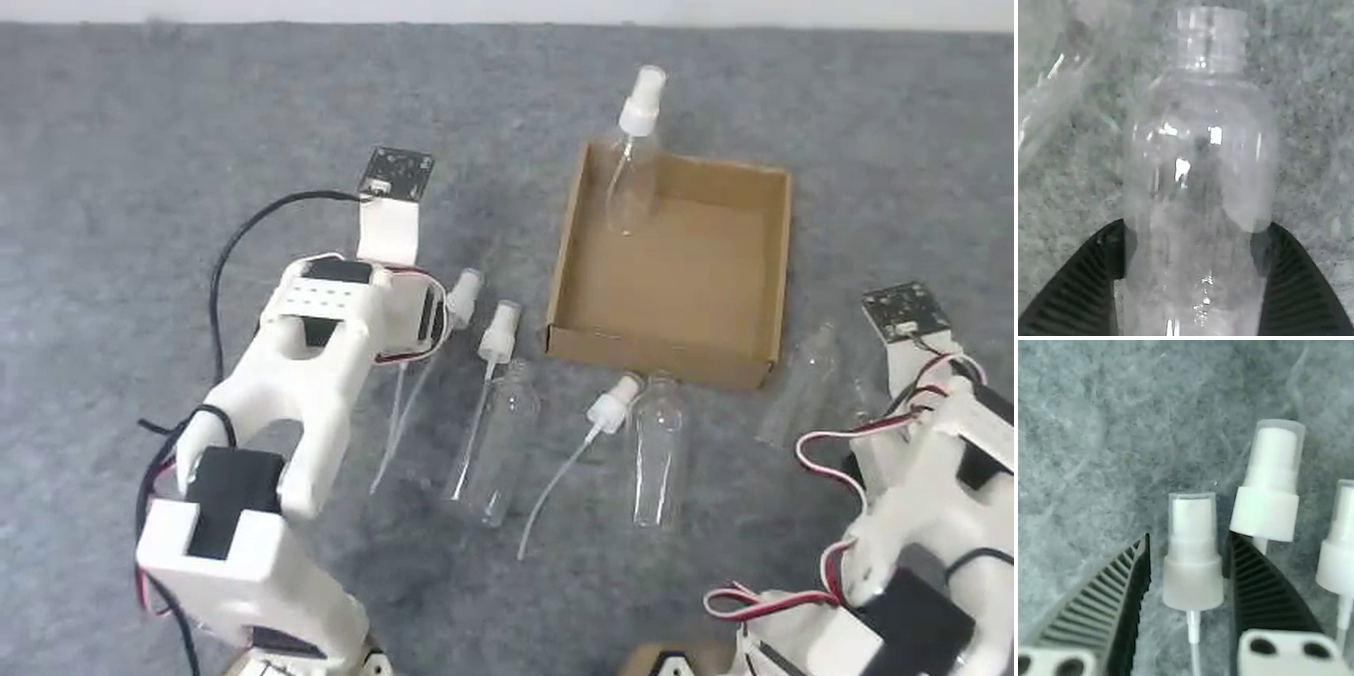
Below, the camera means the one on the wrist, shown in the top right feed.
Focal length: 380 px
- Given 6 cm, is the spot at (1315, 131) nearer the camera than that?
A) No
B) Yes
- A)
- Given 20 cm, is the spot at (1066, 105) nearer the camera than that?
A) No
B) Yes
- B)
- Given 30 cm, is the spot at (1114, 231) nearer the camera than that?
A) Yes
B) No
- A)
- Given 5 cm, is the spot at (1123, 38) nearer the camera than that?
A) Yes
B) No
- B)
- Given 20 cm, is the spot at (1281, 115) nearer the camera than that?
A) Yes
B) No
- A)
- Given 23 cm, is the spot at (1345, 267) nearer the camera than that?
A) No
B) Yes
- B)
